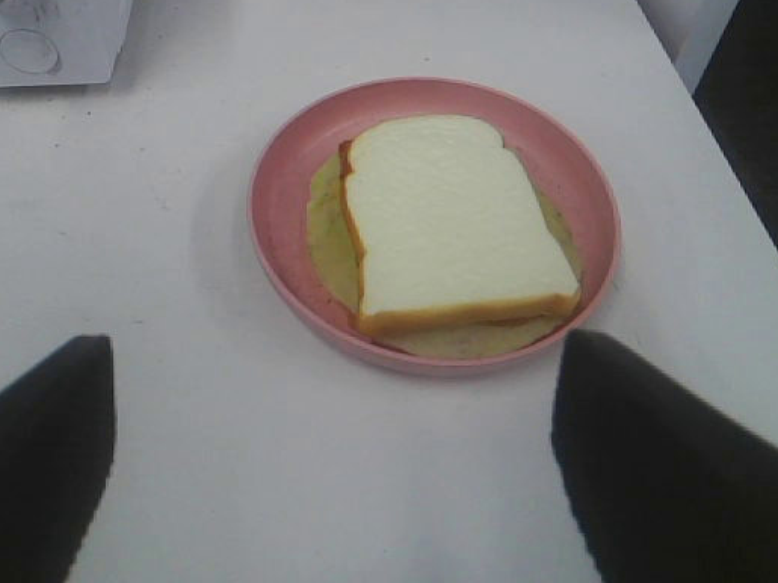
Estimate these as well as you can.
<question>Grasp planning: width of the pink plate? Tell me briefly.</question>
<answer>It's about 19.9 centimeters across.</answer>
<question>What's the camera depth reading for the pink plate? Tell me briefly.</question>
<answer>Roughly 45.7 centimeters from the viewpoint.</answer>
